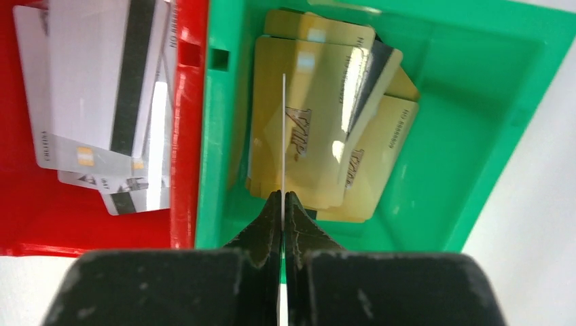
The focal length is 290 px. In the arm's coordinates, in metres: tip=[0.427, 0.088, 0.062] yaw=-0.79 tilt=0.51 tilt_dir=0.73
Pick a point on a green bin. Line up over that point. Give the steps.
Green bin: pixel (485, 47)
Going straight down, the gripper lands at: (282, 175)
Offset right in the image ≈ 0.083 m
Offset up in the image ≈ 0.070 m
Image right, in the arm's axes = (cos(yaw), sin(yaw)) = (cos(-0.79), sin(-0.79)) = (0.704, -0.710)
Image up, in the arm's axes = (-sin(yaw), cos(yaw)) = (0.710, 0.704)
Move = offset right × image right + offset up × image up = 0.083 × (0.704, -0.710) + 0.070 × (0.710, 0.704) = (0.108, -0.010) m
Goal = tip + move = (0.427, 0.088) + (0.108, -0.010) = (0.535, 0.078) m
Length of the move = √(0.108² + (-0.010)²) = 0.108 m
Already lined up (within 0.02 m)? 0.108 ≥ 0.02, so no
